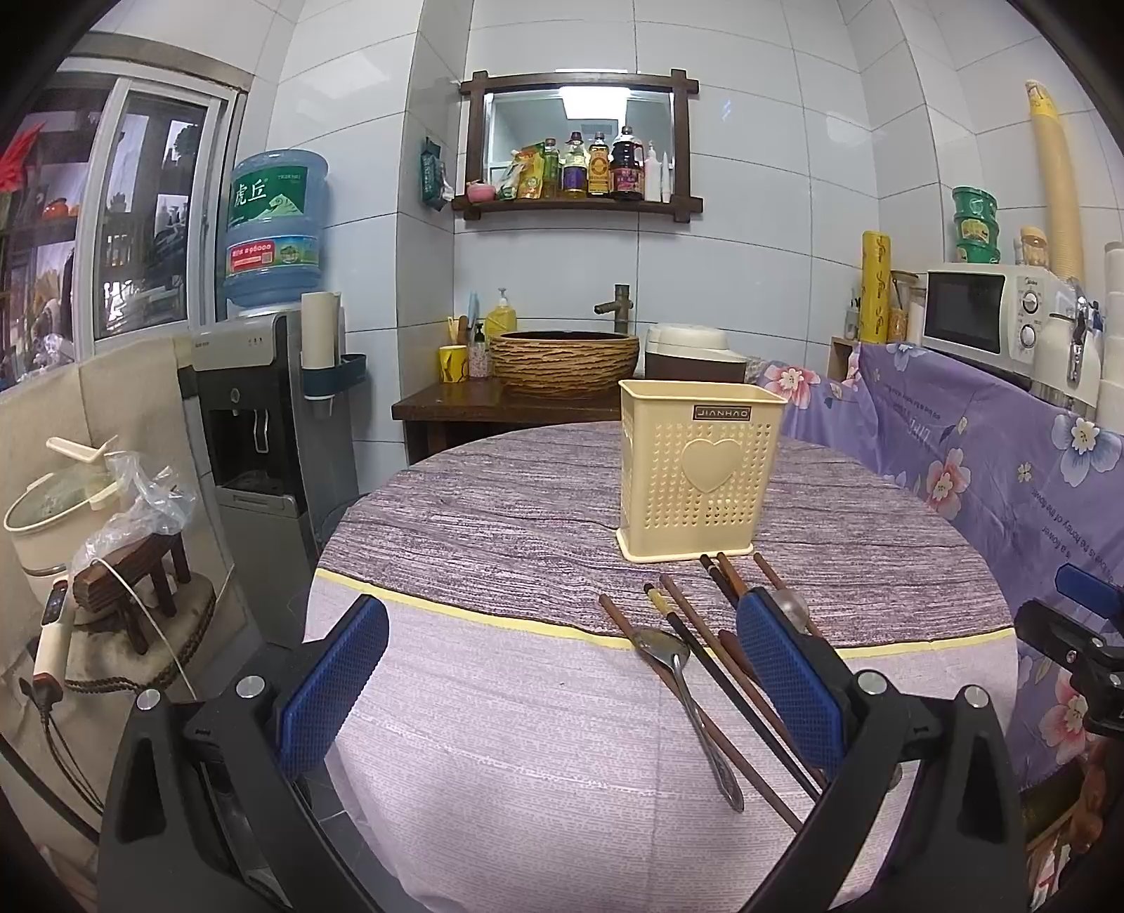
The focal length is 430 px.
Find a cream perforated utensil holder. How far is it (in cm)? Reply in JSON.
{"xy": [696, 445], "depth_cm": 34.3}
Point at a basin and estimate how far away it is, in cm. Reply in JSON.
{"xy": [544, 362], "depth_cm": 94.2}
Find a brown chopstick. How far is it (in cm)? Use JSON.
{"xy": [622, 622], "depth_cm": 30.6}
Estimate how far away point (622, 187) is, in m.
1.030
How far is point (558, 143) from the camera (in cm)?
106.6
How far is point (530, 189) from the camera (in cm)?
108.2
